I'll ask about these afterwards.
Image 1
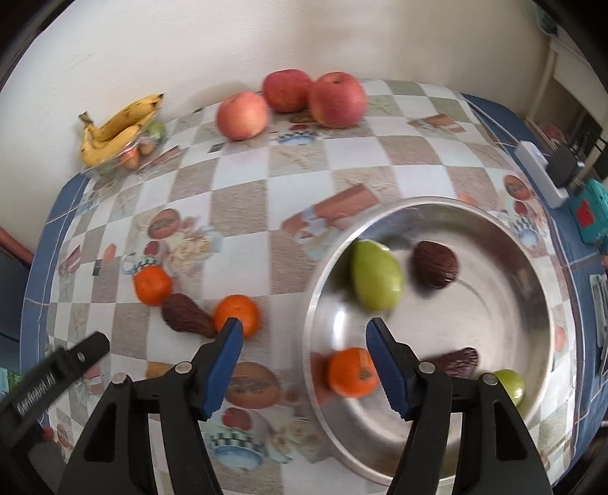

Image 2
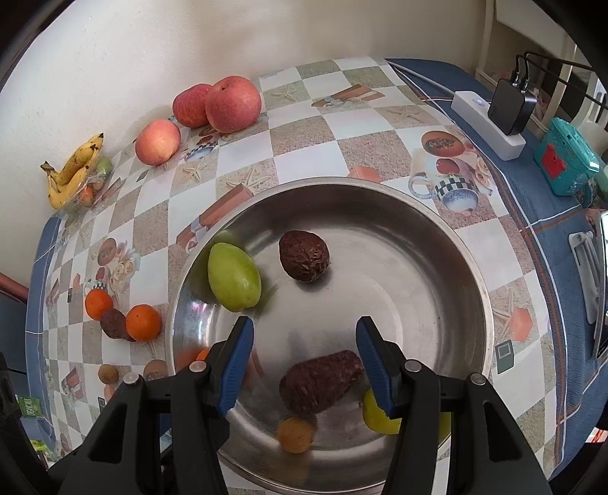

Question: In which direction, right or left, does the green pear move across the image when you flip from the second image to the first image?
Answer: right

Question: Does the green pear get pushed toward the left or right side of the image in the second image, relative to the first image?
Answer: left

